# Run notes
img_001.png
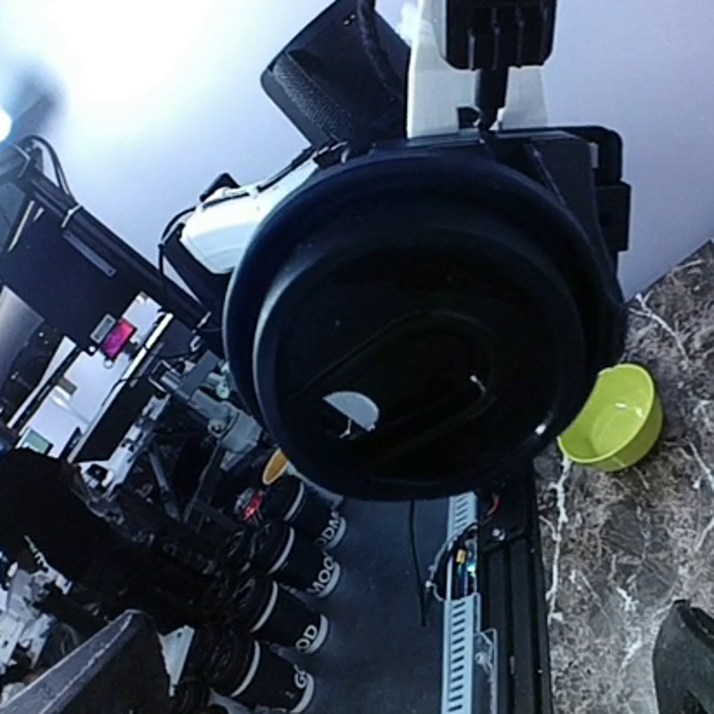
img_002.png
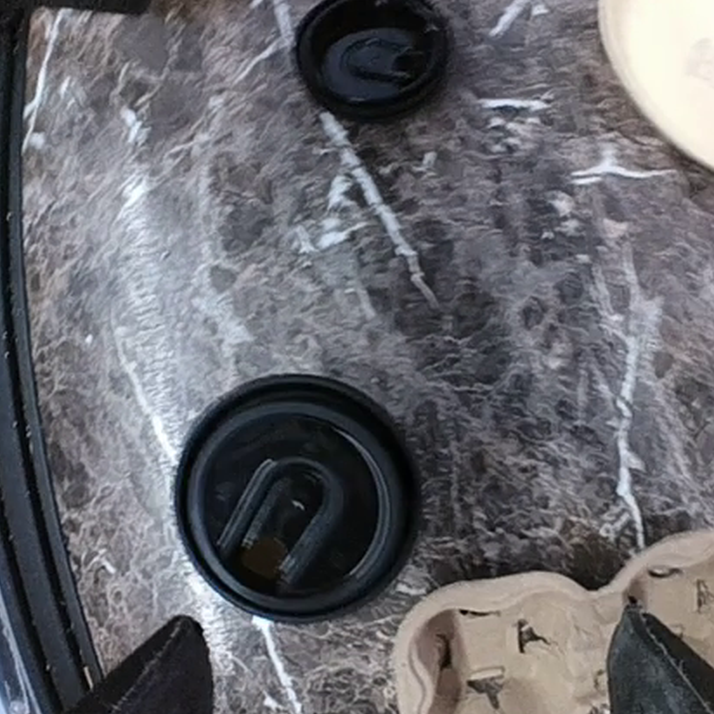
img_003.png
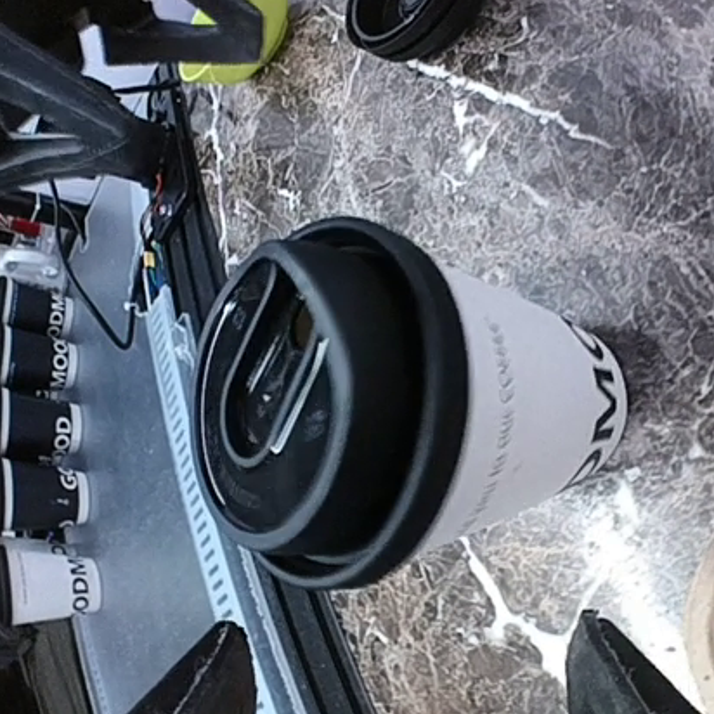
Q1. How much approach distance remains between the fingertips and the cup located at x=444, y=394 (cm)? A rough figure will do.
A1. 3cm in the pointing direction.

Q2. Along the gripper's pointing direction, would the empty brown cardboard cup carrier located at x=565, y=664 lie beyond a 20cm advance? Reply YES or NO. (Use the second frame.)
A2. NO

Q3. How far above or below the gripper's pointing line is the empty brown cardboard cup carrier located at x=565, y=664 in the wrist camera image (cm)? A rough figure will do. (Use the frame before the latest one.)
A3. Offset is 18cm down.

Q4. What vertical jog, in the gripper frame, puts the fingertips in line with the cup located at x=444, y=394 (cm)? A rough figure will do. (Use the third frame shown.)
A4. It's 3cm up.

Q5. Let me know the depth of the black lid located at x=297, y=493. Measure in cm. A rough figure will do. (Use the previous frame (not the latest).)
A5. 19cm, roughly.

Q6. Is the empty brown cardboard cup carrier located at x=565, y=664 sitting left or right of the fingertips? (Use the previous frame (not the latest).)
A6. Easy: right.

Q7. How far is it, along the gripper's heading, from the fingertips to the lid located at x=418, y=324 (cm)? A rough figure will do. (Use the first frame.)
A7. It's 5cm.

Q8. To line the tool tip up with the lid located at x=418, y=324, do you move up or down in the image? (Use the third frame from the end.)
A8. Up, in the image.

